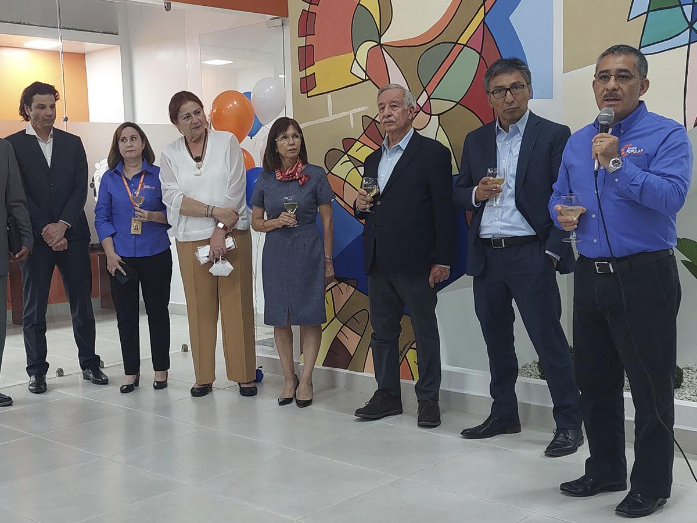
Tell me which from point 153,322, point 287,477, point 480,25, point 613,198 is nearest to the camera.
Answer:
point 613,198

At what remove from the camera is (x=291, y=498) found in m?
3.34

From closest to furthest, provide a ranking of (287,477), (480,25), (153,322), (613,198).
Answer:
(613,198) < (287,477) < (480,25) < (153,322)

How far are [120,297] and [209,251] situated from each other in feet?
2.64

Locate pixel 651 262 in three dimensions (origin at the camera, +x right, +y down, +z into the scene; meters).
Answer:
(1.11, 0.01, 2.94)

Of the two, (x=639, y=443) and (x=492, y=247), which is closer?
(x=639, y=443)

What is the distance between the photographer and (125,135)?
205 inches

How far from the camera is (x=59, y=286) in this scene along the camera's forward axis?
5.72m

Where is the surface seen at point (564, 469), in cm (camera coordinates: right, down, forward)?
(97, 93, 359)

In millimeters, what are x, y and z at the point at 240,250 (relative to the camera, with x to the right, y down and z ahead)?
(-675, -71, 5012)

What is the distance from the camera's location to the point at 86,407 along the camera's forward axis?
4.98m

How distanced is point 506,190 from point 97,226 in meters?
2.73

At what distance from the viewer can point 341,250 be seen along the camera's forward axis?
5180 mm

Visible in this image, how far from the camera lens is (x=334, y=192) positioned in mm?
5176

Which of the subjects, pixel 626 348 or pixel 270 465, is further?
pixel 270 465

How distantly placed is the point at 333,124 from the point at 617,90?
2.47 meters

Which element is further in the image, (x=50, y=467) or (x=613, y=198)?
(x=50, y=467)

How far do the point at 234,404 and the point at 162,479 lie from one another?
1324mm

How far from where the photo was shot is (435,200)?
4254mm

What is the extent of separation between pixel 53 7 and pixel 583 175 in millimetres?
4138

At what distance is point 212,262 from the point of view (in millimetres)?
4977

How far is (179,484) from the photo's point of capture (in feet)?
11.6

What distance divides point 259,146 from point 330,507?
12.3 ft
